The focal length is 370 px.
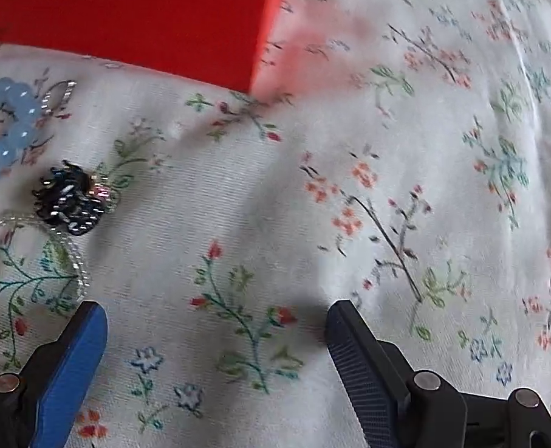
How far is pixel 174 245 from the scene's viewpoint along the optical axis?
0.125 m

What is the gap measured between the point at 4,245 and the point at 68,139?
0.050 metres

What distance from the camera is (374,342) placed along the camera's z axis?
0.307 ft

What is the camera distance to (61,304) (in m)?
0.111

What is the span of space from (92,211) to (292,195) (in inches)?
2.84

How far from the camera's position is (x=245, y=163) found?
137 millimetres

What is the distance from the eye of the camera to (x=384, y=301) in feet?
0.420

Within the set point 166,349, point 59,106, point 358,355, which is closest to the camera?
point 358,355

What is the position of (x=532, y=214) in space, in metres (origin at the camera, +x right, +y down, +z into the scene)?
(0.131, -0.003, 0.157)

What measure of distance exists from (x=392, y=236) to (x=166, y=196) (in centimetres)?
8.5

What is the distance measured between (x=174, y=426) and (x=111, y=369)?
28 mm

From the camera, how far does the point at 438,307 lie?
0.429 feet

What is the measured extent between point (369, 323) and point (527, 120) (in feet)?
0.525

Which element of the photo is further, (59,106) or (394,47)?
(394,47)

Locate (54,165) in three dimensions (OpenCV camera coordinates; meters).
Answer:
(-0.085, -0.022, 0.125)

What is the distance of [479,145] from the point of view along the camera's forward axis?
0.163 meters

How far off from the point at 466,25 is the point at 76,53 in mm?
239

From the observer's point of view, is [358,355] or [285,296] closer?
[358,355]

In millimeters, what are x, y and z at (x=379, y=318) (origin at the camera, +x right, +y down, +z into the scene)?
(37, 33, 126)

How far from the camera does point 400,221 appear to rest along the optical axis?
0.139 m

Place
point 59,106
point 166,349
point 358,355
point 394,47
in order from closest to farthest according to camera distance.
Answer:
point 358,355, point 166,349, point 59,106, point 394,47

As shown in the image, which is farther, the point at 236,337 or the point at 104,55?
the point at 104,55

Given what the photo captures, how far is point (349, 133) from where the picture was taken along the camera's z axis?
0.146 m
